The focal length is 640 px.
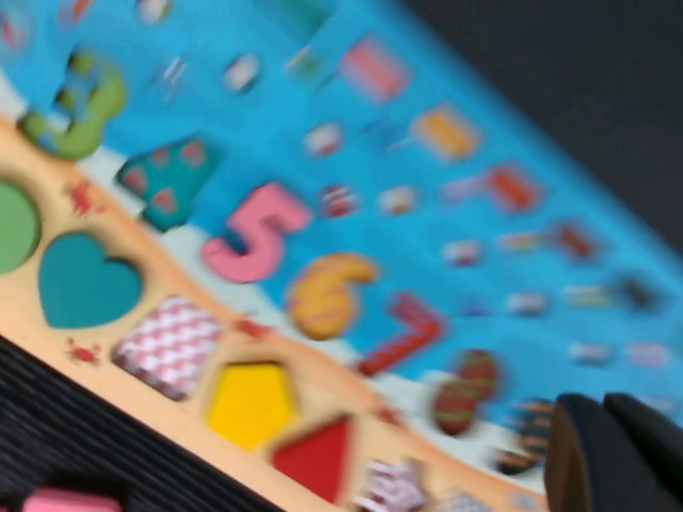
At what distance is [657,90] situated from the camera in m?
0.324

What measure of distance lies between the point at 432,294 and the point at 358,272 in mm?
38

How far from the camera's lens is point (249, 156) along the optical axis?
0.282m

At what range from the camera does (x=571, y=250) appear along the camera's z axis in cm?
32.2

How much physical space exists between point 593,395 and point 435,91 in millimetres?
171

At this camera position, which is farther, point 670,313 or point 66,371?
point 670,313

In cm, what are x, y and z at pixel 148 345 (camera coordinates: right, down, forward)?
(-7.9, 3.5, 27.8)

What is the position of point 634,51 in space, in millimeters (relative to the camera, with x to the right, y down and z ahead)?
(148, -104, 319)

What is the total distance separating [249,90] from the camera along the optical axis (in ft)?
0.921

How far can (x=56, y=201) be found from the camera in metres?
0.266

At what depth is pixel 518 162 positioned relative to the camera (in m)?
0.312

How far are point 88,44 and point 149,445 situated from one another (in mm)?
171

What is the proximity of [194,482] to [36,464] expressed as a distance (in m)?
0.066

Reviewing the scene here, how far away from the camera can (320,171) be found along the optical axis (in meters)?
0.290

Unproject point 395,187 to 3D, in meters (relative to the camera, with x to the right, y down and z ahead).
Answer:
(0.029, -0.035, 0.299)

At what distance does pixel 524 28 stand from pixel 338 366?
0.595ft

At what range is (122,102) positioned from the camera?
270 millimetres

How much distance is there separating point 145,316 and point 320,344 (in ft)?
0.256

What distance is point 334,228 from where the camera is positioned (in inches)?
11.54

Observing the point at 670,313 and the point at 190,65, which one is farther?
the point at 670,313
